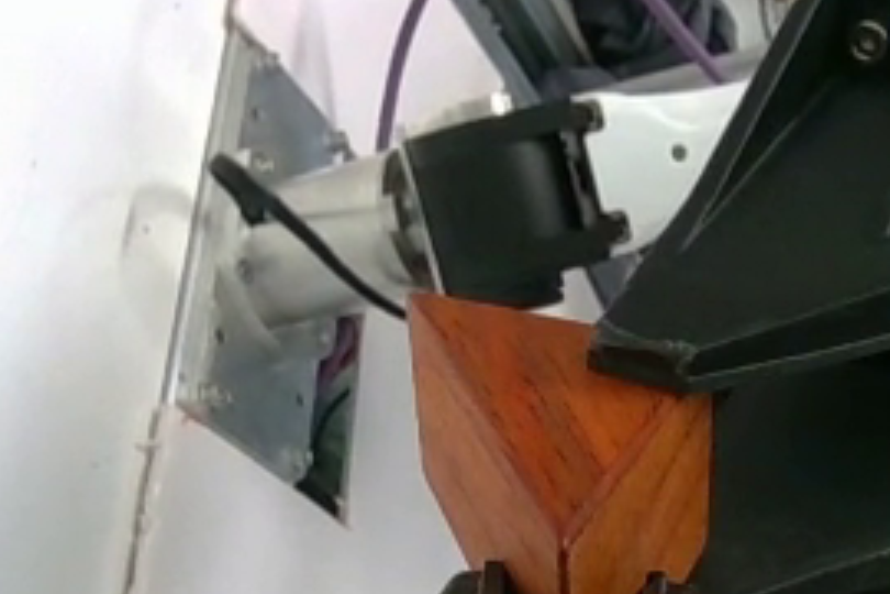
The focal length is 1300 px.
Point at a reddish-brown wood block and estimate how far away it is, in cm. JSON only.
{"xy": [568, 473], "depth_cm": 13.2}
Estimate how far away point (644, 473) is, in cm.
13.8
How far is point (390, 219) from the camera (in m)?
0.545
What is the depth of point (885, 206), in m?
0.160
